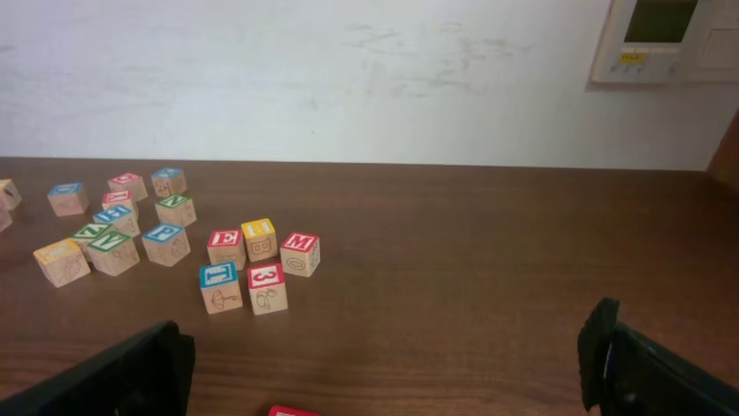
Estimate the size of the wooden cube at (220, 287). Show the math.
Actual size ≈ 4.0 cm
Opposite edges: (216, 265), (224, 309)
Size in pixels = √((224 − 216)² + (309 − 265)²) = 45 px
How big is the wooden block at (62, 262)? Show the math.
Actual size ≈ 4.0 cm
Opposite edges: (53, 244), (72, 281)
Size in pixels = √((72 − 53)² + (281 − 244)²) = 42 px
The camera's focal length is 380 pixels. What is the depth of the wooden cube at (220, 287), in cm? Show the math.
Distance = focal length × actual size ÷ size in pixels = 380 × 4.0 ÷ 45 = 33.8 cm
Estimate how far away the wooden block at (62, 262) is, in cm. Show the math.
Distance = focal length × actual size ÷ size in pixels = 380 × 4.0 ÷ 42 = 36.2 cm
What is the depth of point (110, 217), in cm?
40.8
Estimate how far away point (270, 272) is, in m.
0.334
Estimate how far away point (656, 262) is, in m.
0.404
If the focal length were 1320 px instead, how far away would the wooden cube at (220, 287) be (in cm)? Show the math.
Distance = focal length × actual size ÷ size in pixels = 1320 × 4.0 ÷ 45 = 117.3 cm
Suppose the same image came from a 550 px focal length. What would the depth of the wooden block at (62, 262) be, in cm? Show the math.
Distance = focal length × actual size ÷ size in pixels = 550 × 4.0 ÷ 42 = 52.4 cm
